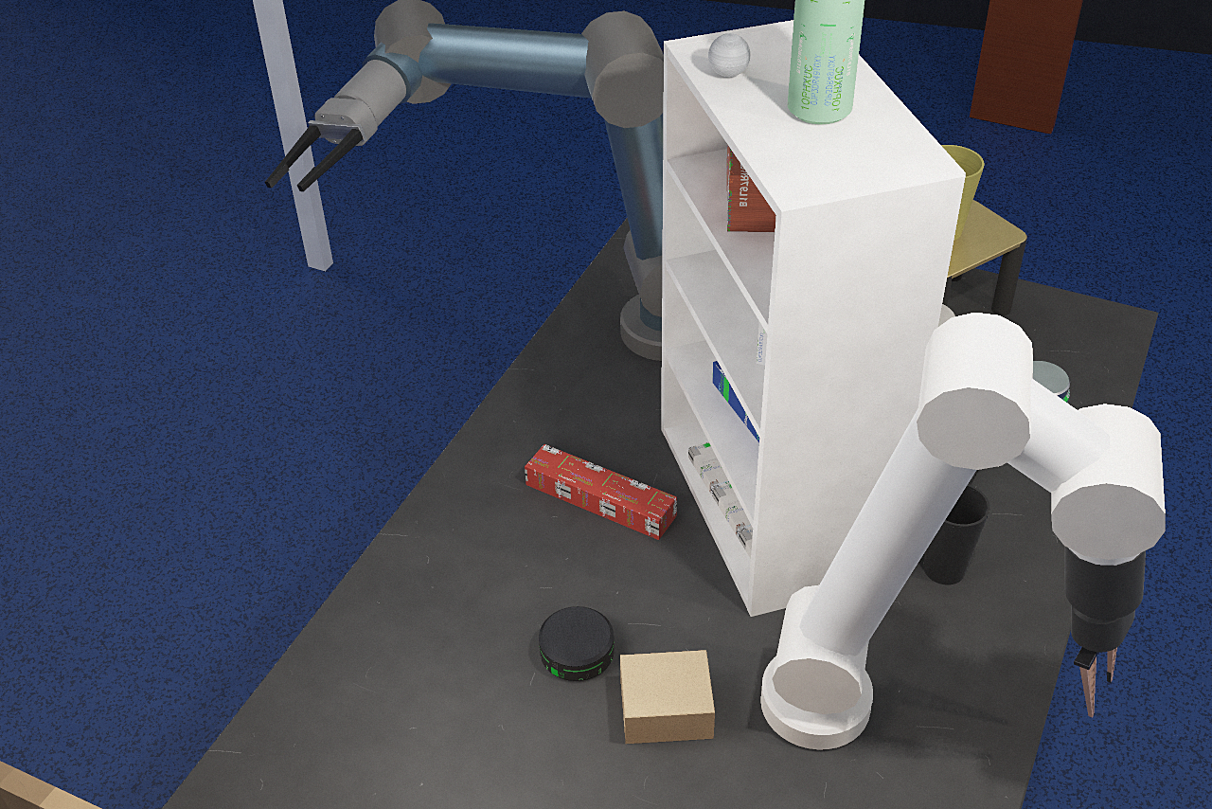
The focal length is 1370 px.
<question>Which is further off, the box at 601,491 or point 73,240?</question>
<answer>Seen from the camera, of the box at 601,491 and point 73,240 the further one is point 73,240.</answer>
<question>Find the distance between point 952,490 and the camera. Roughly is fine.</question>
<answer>Point 952,490 appears at a camera distance of 4 feet.</answer>
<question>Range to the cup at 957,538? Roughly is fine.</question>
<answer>From where the picture was taken, the cup at 957,538 is about 5 feet away.</answer>
